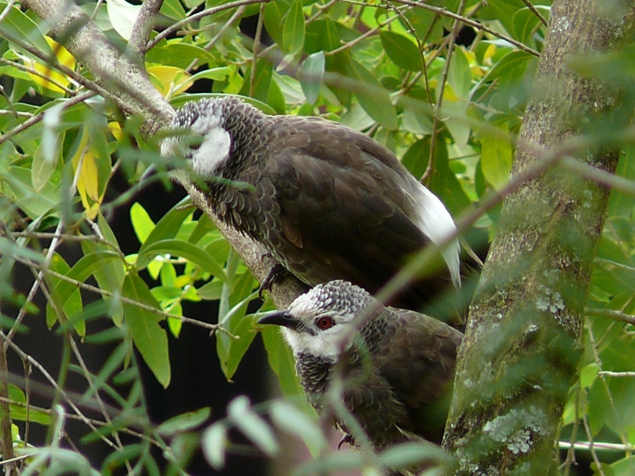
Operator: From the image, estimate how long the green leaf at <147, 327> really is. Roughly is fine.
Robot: 0.05 m.
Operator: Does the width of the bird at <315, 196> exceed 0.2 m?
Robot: No.
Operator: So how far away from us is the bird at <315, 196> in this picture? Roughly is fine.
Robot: 0.55 m.
